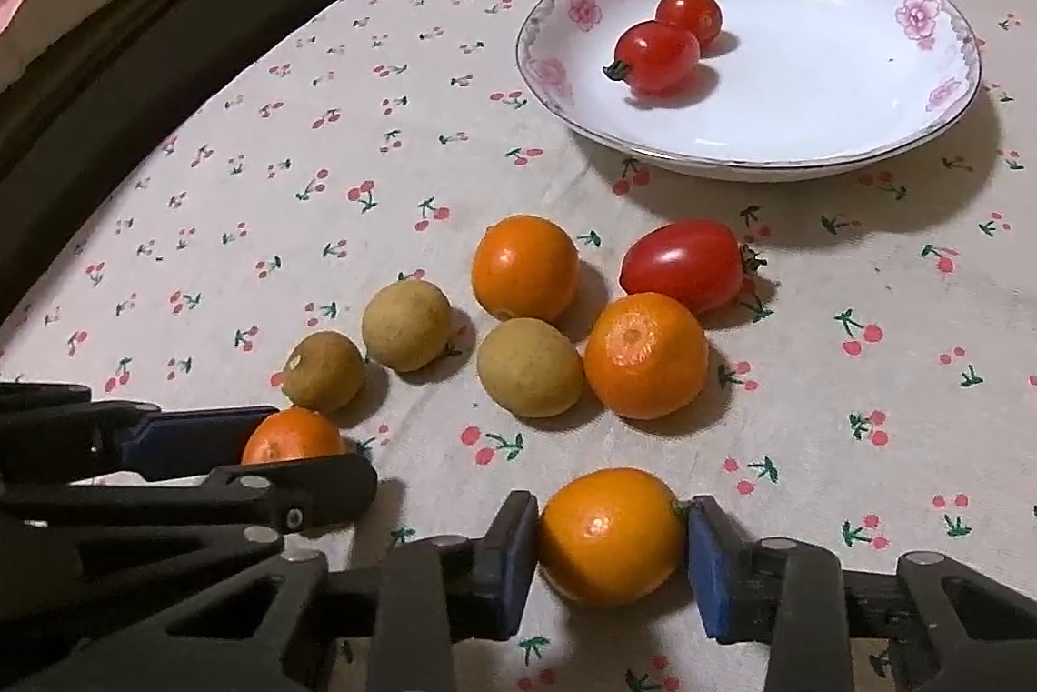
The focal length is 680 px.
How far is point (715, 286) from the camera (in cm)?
19.6
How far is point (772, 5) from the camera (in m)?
0.29
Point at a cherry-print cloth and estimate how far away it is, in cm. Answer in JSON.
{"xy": [1033, 346], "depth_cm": 18.6}
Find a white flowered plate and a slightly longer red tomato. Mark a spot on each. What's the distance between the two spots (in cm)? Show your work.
White flowered plate: at (841, 63), depth ≈ 26.5 cm
Slightly longer red tomato: at (690, 260), depth ≈ 19.5 cm
Gap in the image plane ≈ 12.7 cm
Depth gap = 26.5 − 19.5 = 7.0 cm
Distance = √(gap in the image plane² + depth gap²) = √(12.7² + 7.0²) = 14.5 cm
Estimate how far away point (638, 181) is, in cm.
24.7
